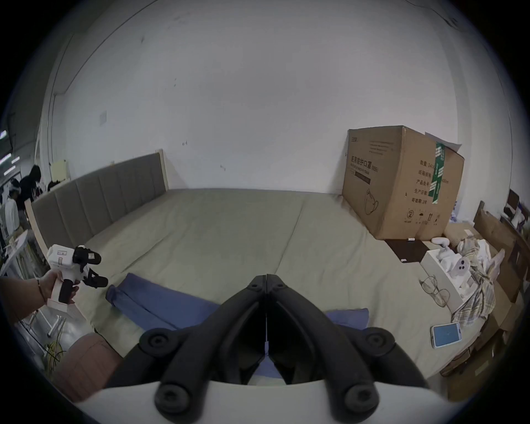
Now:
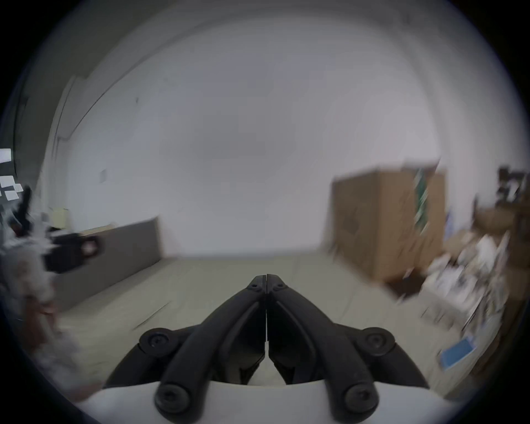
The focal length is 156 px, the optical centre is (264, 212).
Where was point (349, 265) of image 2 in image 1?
[355, 216]
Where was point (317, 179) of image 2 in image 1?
[335, 124]
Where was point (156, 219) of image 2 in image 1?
[159, 152]
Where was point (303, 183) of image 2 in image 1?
[320, 125]
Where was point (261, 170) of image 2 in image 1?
[277, 105]
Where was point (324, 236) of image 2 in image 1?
[333, 183]
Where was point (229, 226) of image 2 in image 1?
[237, 159]
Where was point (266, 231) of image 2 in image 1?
[275, 169]
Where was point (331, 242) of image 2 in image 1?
[338, 191]
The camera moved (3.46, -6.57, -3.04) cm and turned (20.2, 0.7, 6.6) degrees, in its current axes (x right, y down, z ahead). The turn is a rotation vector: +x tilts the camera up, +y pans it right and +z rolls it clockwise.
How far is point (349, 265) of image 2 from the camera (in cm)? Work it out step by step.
In image 1: (355, 216)
Lens distortion: too large to triangulate
Depth by eye ≈ 77.1 cm
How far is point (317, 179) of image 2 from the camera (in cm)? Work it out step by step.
In image 1: (335, 124)
Lens distortion: too large to triangulate
Depth by eye ≈ 110.7 cm
